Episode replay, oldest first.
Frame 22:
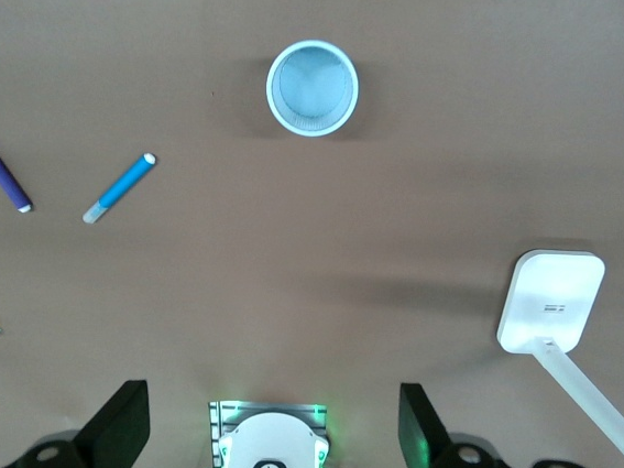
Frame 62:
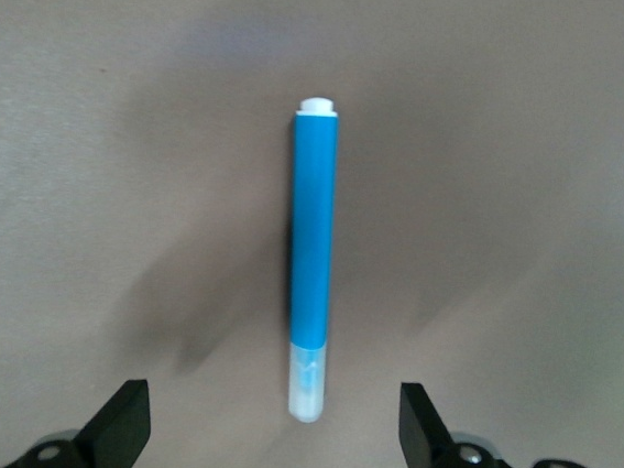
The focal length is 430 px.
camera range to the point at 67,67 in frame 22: 49.7 cm
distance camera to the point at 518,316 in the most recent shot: 21.2 cm
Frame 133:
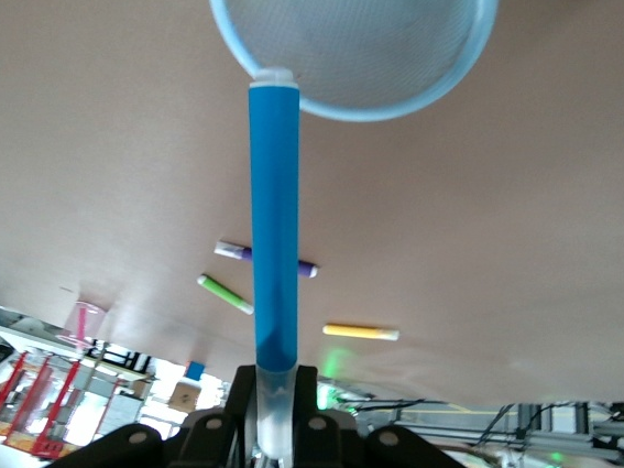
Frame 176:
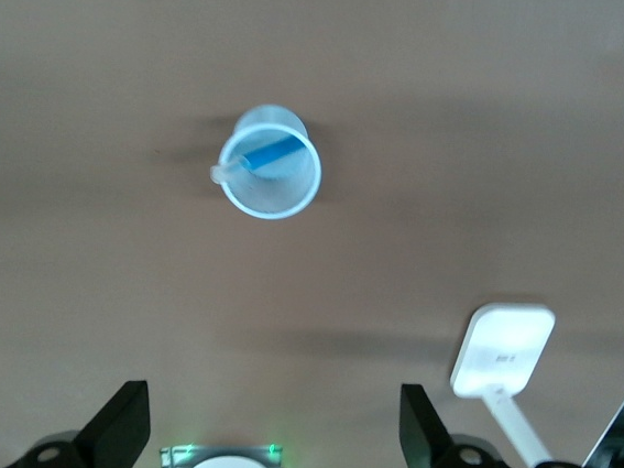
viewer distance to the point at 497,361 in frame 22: 66.8 cm
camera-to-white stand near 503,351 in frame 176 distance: 61.6 cm
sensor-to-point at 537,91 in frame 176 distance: 46.7 cm
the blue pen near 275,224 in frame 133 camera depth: 12.9 cm
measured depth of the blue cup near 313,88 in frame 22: 50.0 cm
